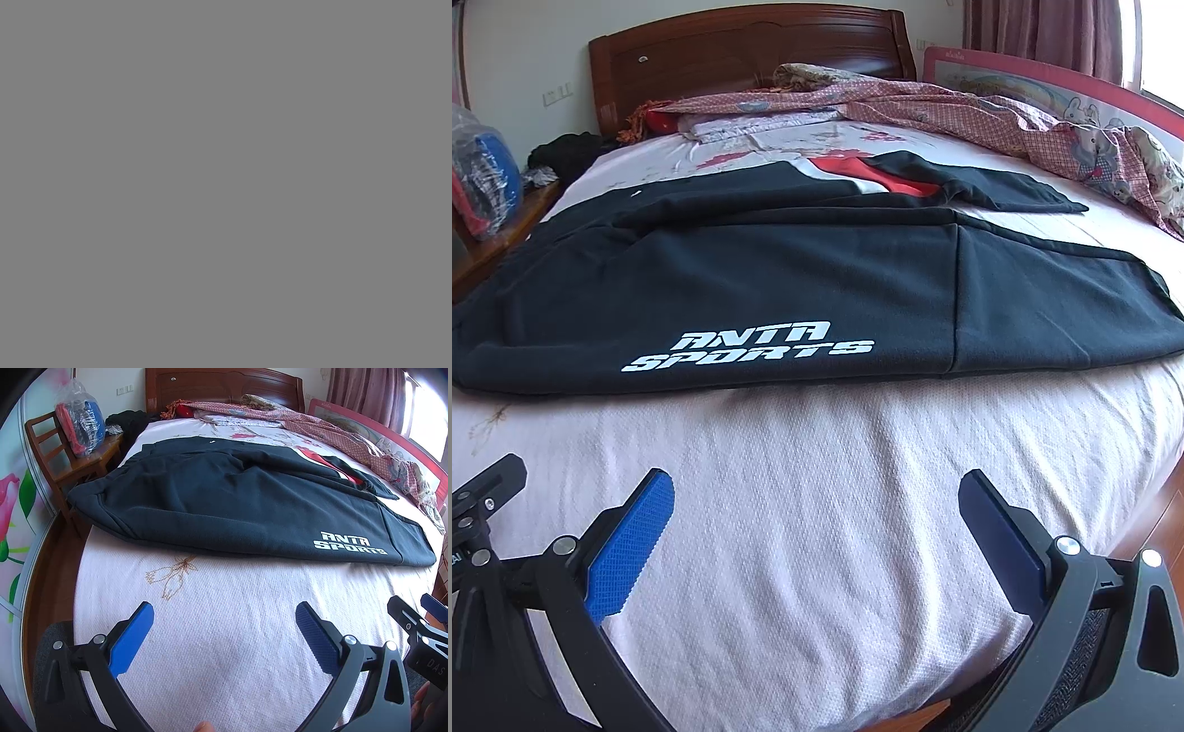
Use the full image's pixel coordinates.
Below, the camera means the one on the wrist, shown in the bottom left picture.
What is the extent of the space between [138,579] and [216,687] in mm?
114

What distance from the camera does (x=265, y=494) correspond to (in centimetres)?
23.0

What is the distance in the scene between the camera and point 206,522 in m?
0.166

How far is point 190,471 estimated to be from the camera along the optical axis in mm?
226

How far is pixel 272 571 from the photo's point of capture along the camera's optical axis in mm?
159

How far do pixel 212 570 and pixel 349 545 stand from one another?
0.173 meters

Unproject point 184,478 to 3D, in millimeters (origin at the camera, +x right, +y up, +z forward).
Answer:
(-55, 109, 219)

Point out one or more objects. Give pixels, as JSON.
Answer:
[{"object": "wooden chair", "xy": [70, 452]}, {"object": "headboard", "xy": [218, 388]}]

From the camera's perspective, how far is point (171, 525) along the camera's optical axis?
15.9 centimetres

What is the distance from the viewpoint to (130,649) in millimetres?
72

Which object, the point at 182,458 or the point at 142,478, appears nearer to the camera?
the point at 142,478

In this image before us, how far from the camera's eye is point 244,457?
0.874ft

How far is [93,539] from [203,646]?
183 millimetres

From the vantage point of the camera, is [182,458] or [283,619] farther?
[182,458]

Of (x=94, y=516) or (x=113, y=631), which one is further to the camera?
(x=94, y=516)

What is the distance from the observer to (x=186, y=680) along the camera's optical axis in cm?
9.7

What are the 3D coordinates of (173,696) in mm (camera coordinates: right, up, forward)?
(-35, -99, 88)

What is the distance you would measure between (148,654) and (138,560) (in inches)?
3.61
